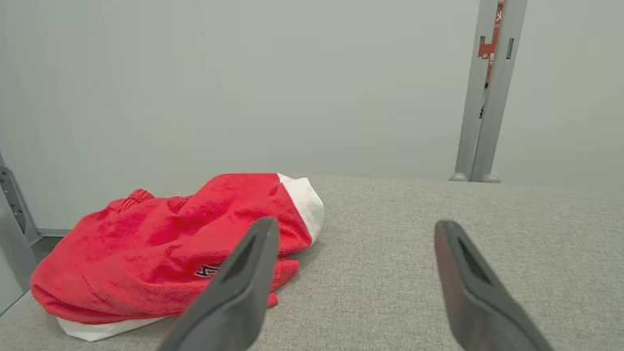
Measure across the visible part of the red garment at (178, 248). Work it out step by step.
Real size ≈ 19.7 cm
Endpoints: (33, 274), (306, 226)
Size in the image = √((306 - 33)² + (274 - 226)²) = 277 px
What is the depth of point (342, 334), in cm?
26.1
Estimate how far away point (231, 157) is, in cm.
81.0
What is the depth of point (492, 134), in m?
0.766
